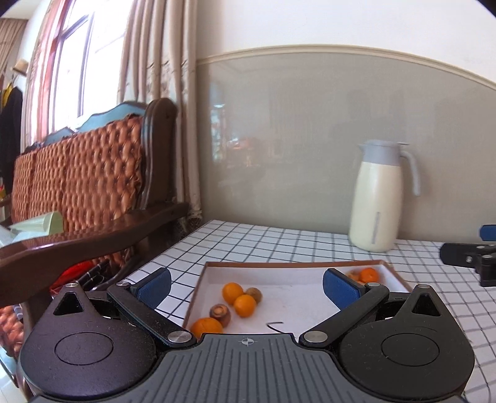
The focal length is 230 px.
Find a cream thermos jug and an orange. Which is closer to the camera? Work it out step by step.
Cream thermos jug: pixel (376, 210), depth ≈ 48.3 cm
Orange: pixel (231, 290), depth ≈ 33.5 cm
Depths: 33.5 < 48.3
Closer: orange
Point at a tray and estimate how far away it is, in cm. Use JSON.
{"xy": [295, 300], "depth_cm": 35.2}
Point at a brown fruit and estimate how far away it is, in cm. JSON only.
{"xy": [255, 293], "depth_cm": 33.7}
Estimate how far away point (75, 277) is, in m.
0.52
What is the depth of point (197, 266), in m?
0.46
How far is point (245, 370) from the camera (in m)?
0.05
